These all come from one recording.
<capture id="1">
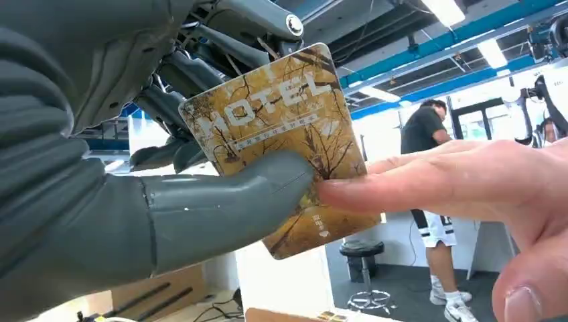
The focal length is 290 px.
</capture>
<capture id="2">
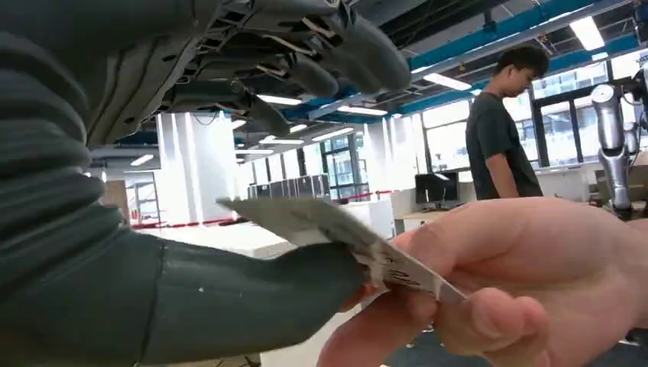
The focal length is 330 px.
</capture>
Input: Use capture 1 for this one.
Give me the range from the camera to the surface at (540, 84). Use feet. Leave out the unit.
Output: 5
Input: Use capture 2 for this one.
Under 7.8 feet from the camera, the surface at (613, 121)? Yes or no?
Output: Yes
